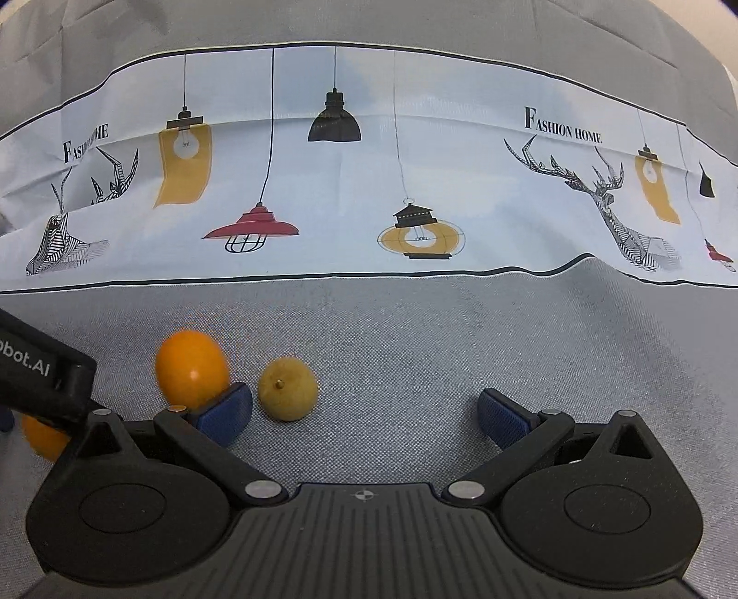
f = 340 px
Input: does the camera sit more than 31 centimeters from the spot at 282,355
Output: no
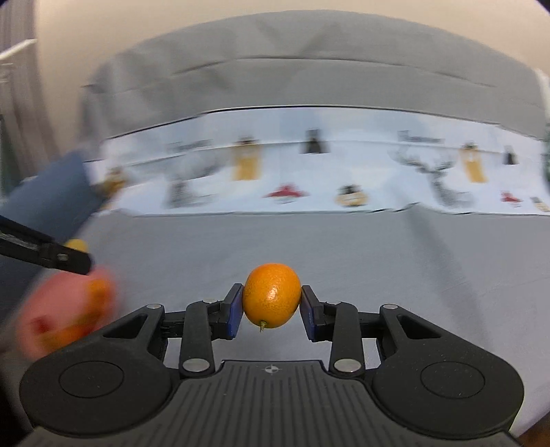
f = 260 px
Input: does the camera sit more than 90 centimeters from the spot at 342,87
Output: no
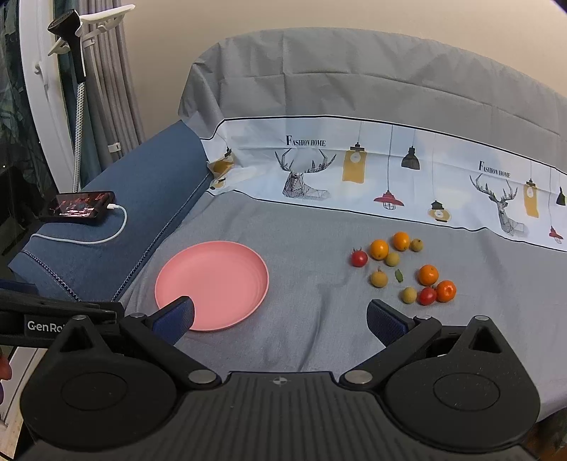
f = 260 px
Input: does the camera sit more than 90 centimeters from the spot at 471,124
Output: no
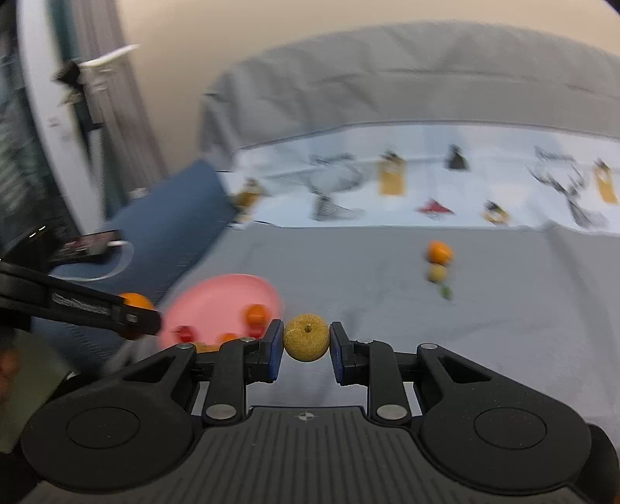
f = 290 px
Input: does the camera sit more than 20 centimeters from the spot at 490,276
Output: yes
